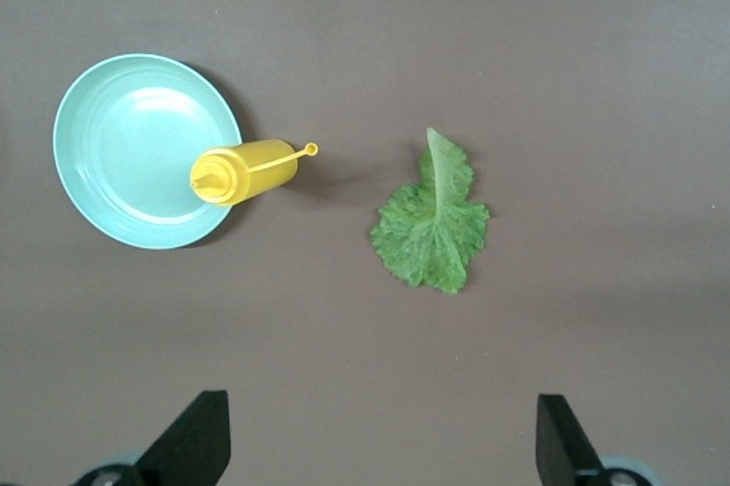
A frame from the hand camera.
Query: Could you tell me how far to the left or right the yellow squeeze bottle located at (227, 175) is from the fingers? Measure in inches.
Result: left by 5.4
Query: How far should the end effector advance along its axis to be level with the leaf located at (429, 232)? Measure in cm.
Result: 38.7
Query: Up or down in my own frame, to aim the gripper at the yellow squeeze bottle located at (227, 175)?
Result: up
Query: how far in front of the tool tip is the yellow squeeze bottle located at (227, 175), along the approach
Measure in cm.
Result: 24.9
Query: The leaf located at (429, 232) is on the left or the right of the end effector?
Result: right
